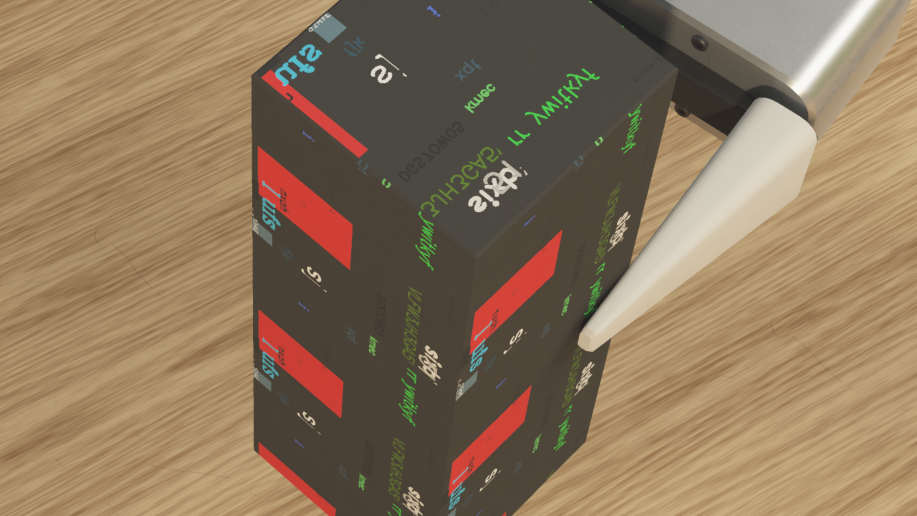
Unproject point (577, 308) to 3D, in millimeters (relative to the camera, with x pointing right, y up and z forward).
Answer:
(31, -13, 677)

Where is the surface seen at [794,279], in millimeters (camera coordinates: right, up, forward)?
(140, -9, 1102)

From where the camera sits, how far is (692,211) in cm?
69.3

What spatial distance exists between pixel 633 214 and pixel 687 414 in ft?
1.324

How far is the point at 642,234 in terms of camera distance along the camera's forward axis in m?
1.118

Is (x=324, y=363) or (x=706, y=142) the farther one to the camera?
(x=706, y=142)

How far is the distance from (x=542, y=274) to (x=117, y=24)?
0.607 metres

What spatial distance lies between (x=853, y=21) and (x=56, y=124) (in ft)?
1.729

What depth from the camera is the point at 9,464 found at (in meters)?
1.039

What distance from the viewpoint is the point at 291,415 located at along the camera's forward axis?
2.405ft

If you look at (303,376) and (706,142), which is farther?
(706,142)

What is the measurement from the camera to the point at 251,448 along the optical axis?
1.044 m

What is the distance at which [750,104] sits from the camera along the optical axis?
71.7 cm

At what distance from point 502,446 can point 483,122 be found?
0.451 feet

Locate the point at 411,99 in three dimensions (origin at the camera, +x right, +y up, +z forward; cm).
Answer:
(-1.1, 3.6, 60.0)

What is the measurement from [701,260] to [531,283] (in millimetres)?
90

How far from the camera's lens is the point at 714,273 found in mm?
1104

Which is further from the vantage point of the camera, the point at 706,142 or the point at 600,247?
the point at 706,142

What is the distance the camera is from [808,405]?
41.65 inches

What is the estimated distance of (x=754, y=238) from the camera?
1.116 m

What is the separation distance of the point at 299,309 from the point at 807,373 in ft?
1.423

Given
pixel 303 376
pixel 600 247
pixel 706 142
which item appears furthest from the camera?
pixel 706 142

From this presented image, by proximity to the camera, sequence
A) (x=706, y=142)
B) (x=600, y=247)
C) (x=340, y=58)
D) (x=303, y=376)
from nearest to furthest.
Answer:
1. (x=340, y=58)
2. (x=600, y=247)
3. (x=303, y=376)
4. (x=706, y=142)
